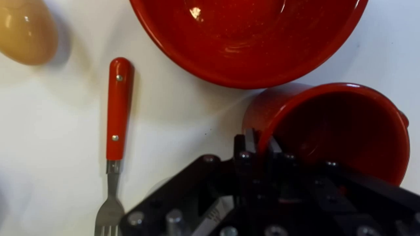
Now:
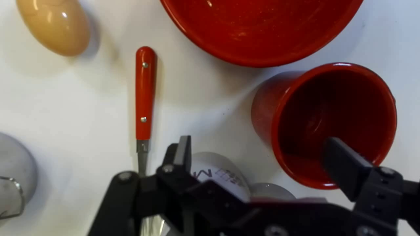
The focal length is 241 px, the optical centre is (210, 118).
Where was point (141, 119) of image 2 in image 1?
[113, 137]
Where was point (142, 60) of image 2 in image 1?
[117, 72]
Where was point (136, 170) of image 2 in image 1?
[106, 193]
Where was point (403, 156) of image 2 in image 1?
hidden
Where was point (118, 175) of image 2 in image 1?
on the gripper
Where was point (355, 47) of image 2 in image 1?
[348, 68]
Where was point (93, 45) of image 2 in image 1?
[62, 53]
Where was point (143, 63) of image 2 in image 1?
[117, 76]
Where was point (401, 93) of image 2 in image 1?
hidden
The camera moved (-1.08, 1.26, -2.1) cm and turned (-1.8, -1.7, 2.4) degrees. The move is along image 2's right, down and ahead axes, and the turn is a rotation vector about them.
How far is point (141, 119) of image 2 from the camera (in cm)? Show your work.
Match in image 1: (113, 137)
Lens distortion: small
Without the rotation = (113, 137) rotated by (1.8, 1.7, -2.4) degrees = (122, 133)
Disparity in x = 122 - 141 = -19 px
Pixels from centre = 122 - 210 = -88 px
Depth = (focal length · move right - pixels from centre · move ahead) / disparity = (241 · (-1.08) - (-88) · (-2.1)) / (-19) = (-260.28 - 184.8) / (-19) = -445.08 / (-19) = 23.4 cm
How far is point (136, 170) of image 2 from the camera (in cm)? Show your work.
Match in image 1: (106, 193)
Lens distortion: small
Without the rotation = (106, 193) rotated by (1.8, 1.7, -2.4) degrees = (118, 188)
Disparity in x = 118 - 136 = -18 px
Pixels from centre = 118 - 210 = -92 px
Depth = (focal length · move right - pixels from centre · move ahead) / disparity = (241 · (-1.08) - (-92) · (-2.1)) / (-18) = (-260.28 - 193.2) / (-18) = -453.48 / (-18) = 25.2 cm
